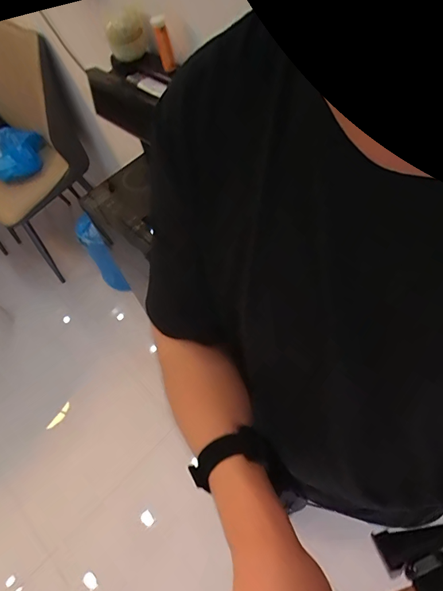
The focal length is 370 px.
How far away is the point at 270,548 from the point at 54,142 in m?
1.480

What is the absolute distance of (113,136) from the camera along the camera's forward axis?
4.792 feet

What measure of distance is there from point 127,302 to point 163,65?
1.557 m

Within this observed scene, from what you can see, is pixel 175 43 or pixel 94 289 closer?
pixel 175 43

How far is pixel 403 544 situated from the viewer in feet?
1.199

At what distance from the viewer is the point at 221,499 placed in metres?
0.322

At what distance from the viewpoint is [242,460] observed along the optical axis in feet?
1.074

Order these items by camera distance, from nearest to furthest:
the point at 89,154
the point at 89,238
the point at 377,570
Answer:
the point at 377,570 → the point at 89,238 → the point at 89,154

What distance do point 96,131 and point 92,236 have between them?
0.517 m

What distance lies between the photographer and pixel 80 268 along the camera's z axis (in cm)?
175.1

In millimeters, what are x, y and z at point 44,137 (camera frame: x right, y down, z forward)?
(-757, -676, 1589)

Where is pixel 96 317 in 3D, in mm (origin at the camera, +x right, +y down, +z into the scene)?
(-717, 126, 2123)

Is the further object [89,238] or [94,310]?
[94,310]

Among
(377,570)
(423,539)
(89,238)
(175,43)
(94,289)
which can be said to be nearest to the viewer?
(423,539)

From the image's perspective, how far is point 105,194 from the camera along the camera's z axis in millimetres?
1077

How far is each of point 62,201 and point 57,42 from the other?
794 millimetres

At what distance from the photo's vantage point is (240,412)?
37.3 cm

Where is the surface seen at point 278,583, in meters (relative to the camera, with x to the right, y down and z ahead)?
(0.041, 0.207, 0.267)

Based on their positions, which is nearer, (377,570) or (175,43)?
(175,43)

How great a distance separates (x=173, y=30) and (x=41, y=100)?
1.106m

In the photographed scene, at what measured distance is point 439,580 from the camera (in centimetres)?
32.3

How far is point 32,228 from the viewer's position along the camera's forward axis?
171.5cm

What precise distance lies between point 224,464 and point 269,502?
0.164ft
